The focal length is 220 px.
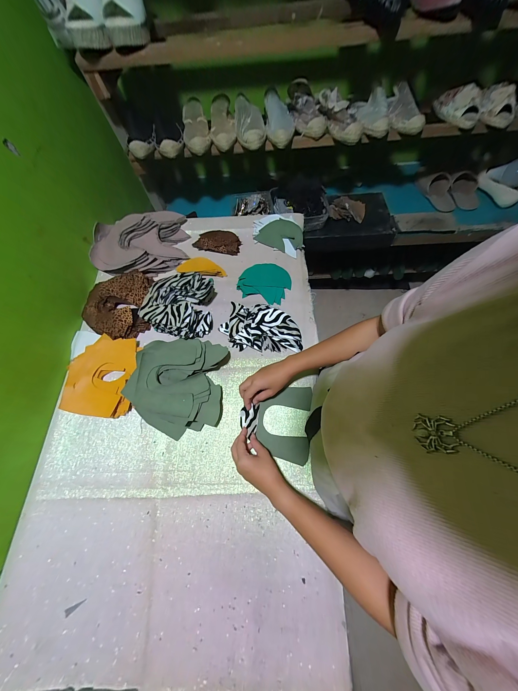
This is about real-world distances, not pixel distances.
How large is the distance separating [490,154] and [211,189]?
118.1 centimetres

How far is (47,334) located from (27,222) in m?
0.239

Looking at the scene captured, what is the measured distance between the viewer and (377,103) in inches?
24.97

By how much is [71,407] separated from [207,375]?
299 mm

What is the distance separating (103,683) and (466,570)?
588 mm

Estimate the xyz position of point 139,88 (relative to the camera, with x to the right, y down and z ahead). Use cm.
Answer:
(-33.8, -72.4, 62.2)

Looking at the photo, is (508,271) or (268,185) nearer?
(508,271)

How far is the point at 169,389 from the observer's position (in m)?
0.481

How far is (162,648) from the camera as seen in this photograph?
1.181 feet

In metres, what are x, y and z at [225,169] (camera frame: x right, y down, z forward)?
(-0.152, -0.785, 0.985)

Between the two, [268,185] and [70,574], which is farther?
[268,185]

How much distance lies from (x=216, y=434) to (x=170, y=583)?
25.4 centimetres

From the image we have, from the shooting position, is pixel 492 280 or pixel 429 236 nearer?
pixel 492 280

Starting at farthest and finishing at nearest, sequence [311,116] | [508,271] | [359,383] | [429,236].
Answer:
[429,236], [311,116], [359,383], [508,271]

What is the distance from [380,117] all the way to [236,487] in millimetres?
1054

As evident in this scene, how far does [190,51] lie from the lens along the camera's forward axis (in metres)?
0.576

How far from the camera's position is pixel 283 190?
2.590ft

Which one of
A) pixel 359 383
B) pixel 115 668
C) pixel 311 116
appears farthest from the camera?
pixel 311 116

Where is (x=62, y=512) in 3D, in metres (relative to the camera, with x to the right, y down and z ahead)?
(-0.389, 0.331, 0.436)

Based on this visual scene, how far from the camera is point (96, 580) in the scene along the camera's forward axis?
39.6cm

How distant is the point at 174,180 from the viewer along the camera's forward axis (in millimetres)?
1001

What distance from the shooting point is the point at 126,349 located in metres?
0.547

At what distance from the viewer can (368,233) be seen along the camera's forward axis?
2.748 feet
